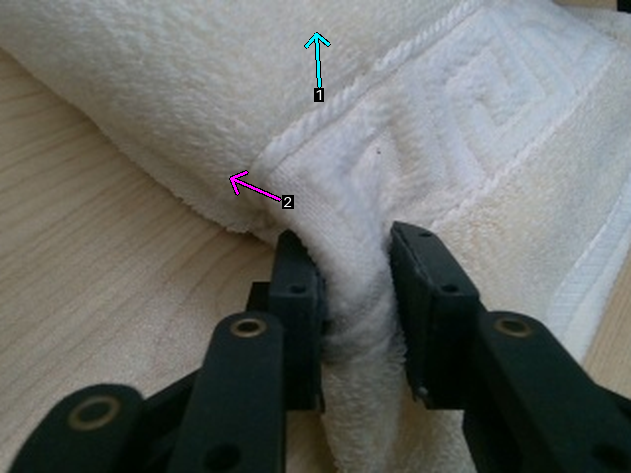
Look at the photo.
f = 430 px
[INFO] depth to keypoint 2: 9.0 cm
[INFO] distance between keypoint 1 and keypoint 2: 3.8 cm
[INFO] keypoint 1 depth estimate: 9.5 cm
